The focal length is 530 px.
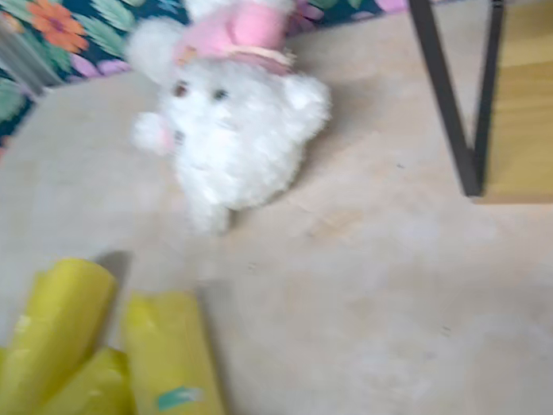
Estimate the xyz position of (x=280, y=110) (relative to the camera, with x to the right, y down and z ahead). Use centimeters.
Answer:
(0.6, -7.0, 41.1)

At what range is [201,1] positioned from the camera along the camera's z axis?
53.7cm

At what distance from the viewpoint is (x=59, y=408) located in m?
0.374

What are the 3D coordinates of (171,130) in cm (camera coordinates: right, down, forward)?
(-8.2, -5.8, 43.2)

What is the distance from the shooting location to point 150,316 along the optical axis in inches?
14.89

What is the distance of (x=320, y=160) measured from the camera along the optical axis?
466 mm

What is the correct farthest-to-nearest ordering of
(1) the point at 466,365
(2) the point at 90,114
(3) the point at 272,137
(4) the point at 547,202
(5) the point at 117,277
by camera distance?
(2) the point at 90,114 → (5) the point at 117,277 → (3) the point at 272,137 → (4) the point at 547,202 → (1) the point at 466,365

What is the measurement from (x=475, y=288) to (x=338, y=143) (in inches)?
7.25

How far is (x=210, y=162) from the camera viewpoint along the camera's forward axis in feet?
1.351

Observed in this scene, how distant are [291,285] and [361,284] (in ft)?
0.182

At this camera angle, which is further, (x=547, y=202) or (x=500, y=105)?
(x=500, y=105)

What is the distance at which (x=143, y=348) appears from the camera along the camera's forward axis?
0.364m

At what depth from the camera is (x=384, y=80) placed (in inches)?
19.28

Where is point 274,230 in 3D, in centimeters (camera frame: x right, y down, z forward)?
(0.1, 1.7, 44.2)

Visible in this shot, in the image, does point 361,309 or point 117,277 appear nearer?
point 361,309

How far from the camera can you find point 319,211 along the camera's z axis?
0.431 meters

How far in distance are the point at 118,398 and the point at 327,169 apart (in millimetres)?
229

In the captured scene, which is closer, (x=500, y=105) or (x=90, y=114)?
(x=500, y=105)

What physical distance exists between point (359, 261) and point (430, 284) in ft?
0.184

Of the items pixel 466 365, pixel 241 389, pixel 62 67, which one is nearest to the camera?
pixel 466 365

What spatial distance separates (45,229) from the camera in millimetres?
609

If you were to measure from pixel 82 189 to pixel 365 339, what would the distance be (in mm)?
403

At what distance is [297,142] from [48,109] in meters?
0.516
